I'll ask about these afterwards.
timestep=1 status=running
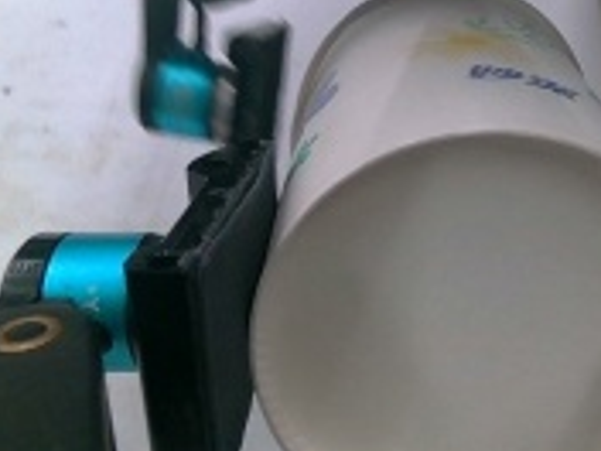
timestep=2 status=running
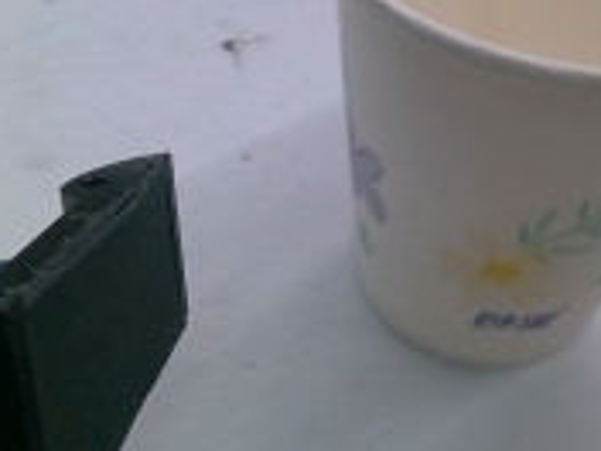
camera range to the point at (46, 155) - 183 mm.
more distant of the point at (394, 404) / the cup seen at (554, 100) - The point at (394, 404).
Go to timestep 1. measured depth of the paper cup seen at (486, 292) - 78 mm.
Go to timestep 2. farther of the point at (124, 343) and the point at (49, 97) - The point at (49, 97).
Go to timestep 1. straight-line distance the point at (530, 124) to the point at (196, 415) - 46 mm.
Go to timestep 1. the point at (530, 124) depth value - 73 mm.
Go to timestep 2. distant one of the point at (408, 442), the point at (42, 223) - The point at (42, 223).
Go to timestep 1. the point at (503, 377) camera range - 80 mm.
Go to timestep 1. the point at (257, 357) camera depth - 84 mm.
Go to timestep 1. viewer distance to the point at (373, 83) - 94 mm.
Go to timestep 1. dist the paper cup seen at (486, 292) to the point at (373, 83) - 32 mm.
